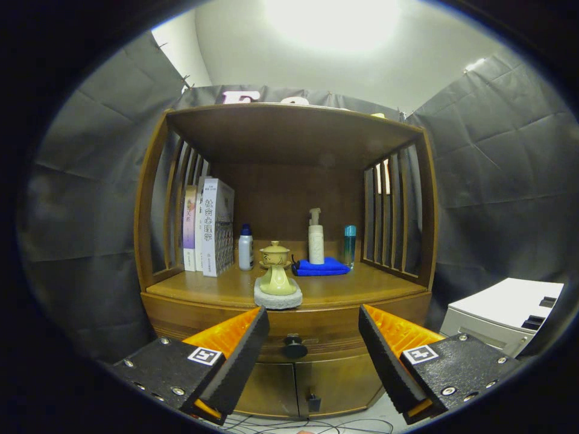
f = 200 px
Checking: how far is the surface at (x=146, y=216) from my camera right now? -> Approximately 0.284 meters.
Could you estimate how far the surface at (x=227, y=258) is from the camera? -> Roughly 0.493 meters from the viewpoint.
how far away is the surface at (x=452, y=140) from the surface at (x=227, y=258) -> Looks like 1.272 meters.
the depth at the surface at (x=462, y=261)? -> About 0.701 meters from the camera.
Find the depth of the surface at (x=237, y=203). -> It's about 0.611 meters away.
